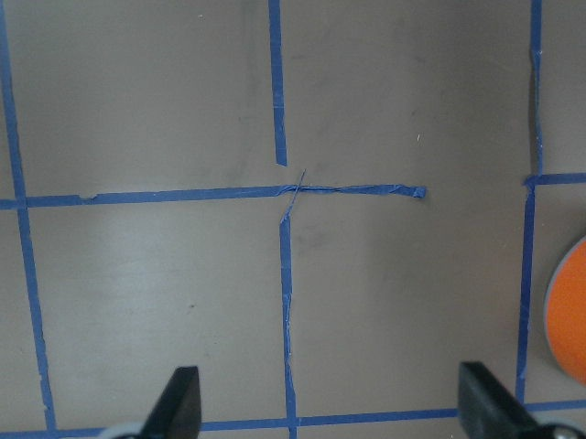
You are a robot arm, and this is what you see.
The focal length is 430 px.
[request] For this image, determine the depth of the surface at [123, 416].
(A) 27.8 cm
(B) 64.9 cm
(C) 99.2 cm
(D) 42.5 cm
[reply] D
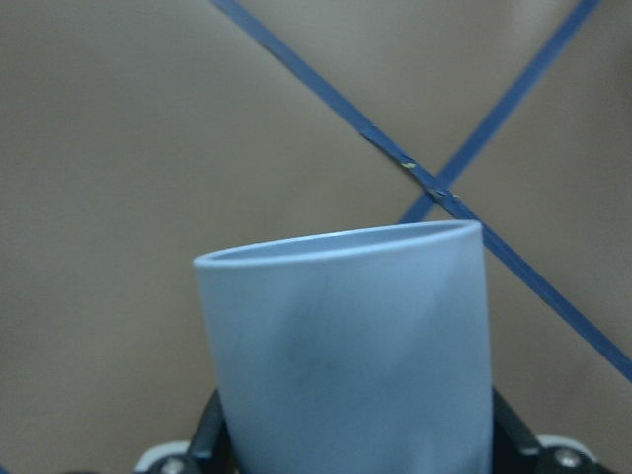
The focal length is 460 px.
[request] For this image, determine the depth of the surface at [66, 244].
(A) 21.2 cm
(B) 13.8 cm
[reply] A
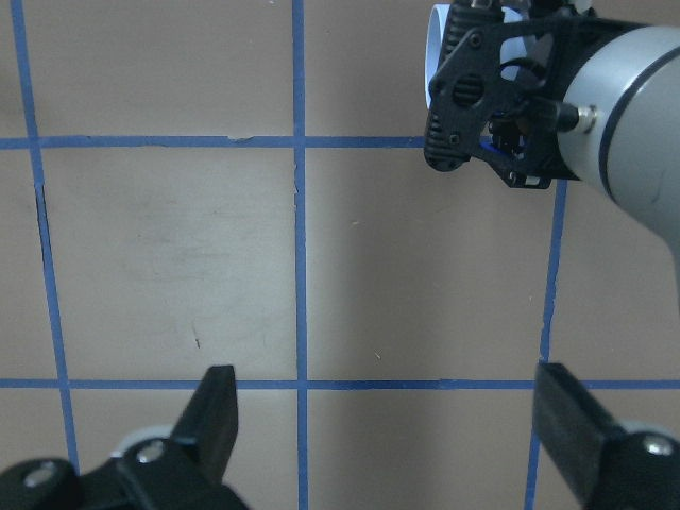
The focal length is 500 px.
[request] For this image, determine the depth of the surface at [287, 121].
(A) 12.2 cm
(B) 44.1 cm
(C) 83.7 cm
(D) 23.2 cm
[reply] B
